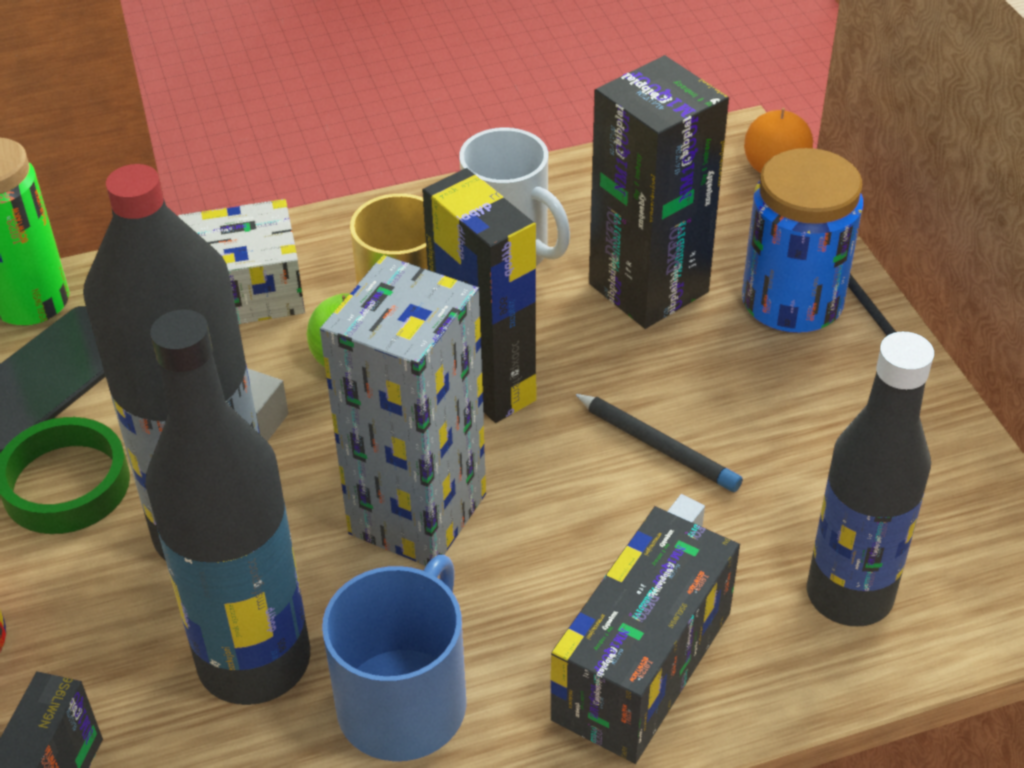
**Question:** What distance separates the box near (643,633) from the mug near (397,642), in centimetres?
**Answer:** 17.4 cm

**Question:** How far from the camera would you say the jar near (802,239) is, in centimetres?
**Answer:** 118.0 cm

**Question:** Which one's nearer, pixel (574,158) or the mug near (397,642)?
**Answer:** The mug near (397,642)

